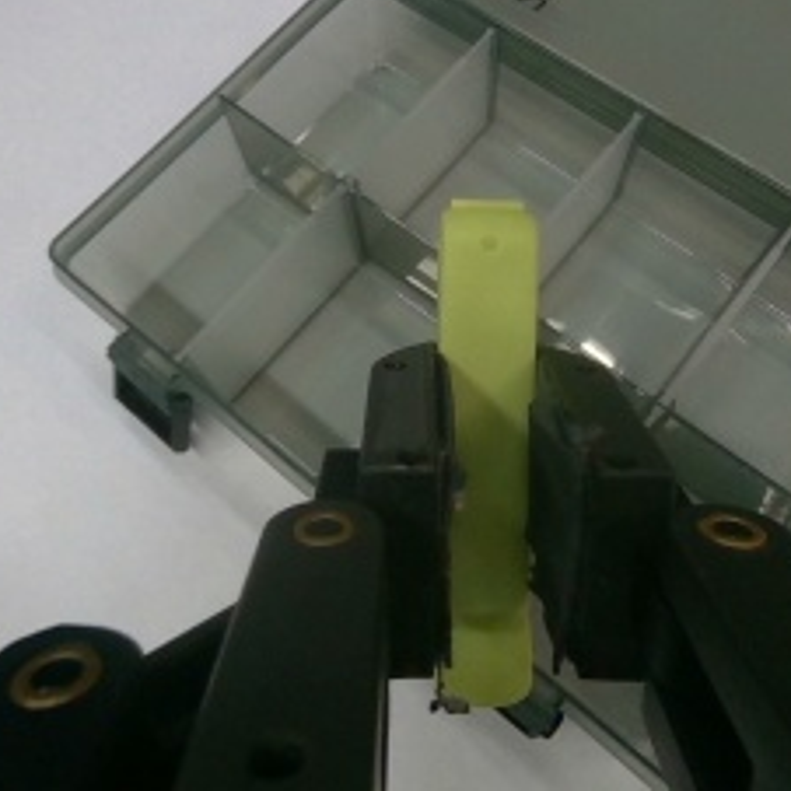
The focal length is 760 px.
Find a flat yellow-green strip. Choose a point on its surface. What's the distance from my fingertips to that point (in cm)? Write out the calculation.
Where the fingertips would meet: at (467, 428), depth ≈ 11.2 cm
Flat yellow-green strip: at (491, 407), depth ≈ 9.1 cm
Ahead = object depth − fingertip depth = 9.1 − 11.2 = -2.1 cm
Right of the fingertips ≈ 0.1 cm
Down from the fingertips ≈ -0.4 cm
Distance = √(ahead² + right² + down²) = √((-2.1)² + 0.1² + (-0.4)²) = 2.1 cm
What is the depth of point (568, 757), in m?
0.184
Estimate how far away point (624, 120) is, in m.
0.203
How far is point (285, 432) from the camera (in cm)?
21.7
